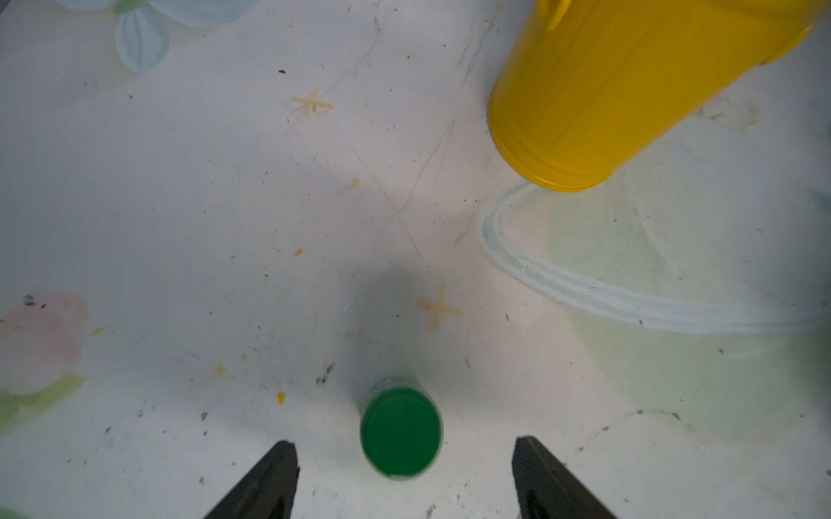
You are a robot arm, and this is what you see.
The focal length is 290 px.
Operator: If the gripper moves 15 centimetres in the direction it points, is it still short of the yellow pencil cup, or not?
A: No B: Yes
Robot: A
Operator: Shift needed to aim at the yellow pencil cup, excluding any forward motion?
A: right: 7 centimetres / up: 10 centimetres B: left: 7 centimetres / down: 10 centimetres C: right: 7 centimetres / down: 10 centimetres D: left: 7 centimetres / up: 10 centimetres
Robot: A
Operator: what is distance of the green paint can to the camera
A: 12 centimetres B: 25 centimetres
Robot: A
